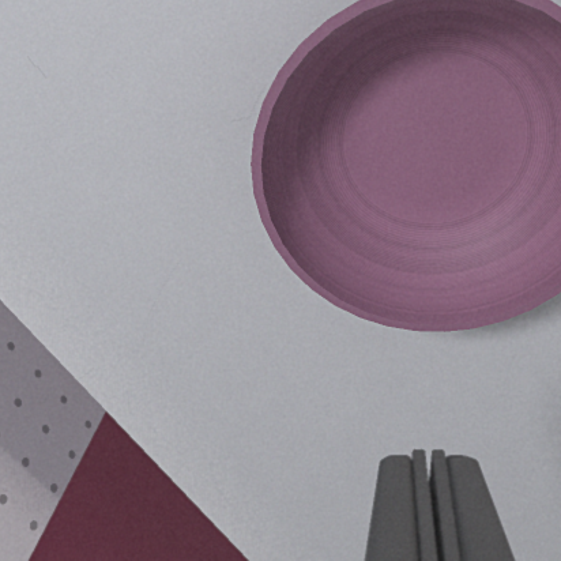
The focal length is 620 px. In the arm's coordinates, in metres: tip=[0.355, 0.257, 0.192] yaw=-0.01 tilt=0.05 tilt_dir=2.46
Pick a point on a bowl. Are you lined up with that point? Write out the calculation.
Bowl: pixel (445, 154)
Where the gripper would land: (404, 146)
Gap right in the image ≈ 0.014 m
Gap up in the image ≈ -0.003 m
Image right, in the arm's axes = (cos(yaw), sin(yaw)) = (cos(-0.01), sin(-0.01)) = (1.000, -0.010)
Image up, in the arm's axes = (-sin(yaw), cos(yaw)) = (0.010, 1.000)
Move = gap right × image right + gap up × image up = 0.014 × (1.000, -0.010) + (-0.003) × (0.010, 1.000) = (0.014, -0.003) m
Goal = tip + move = (0.355, 0.257) + (0.014, -0.003) = (0.369, 0.254) m
Length of the move = √(0.014² + (-0.003)²) = 0.014 m
Lined up (within 0.02 m)? 0.014 < 0.02, so yes
